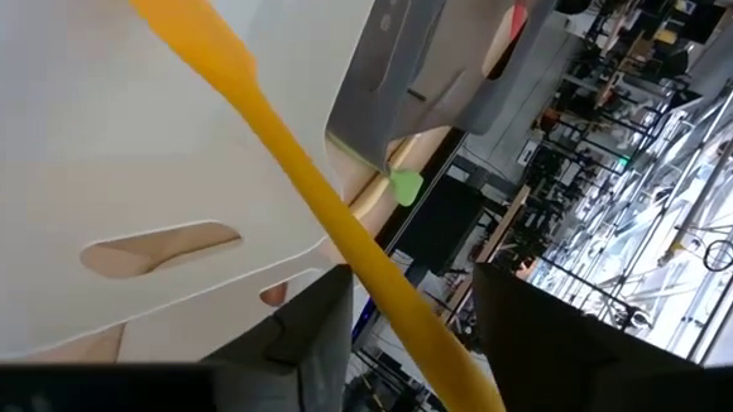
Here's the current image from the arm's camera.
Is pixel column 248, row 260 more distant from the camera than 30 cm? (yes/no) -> No
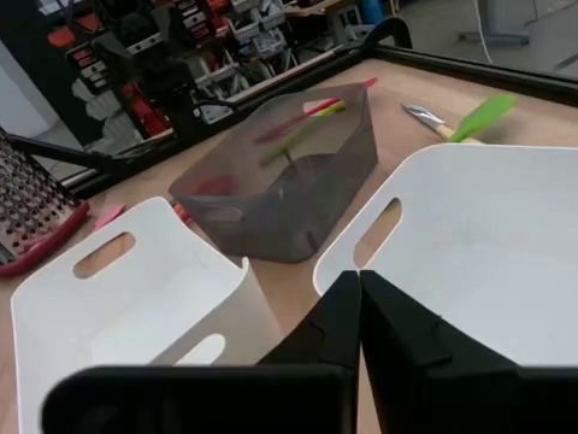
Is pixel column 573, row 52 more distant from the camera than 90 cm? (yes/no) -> Yes
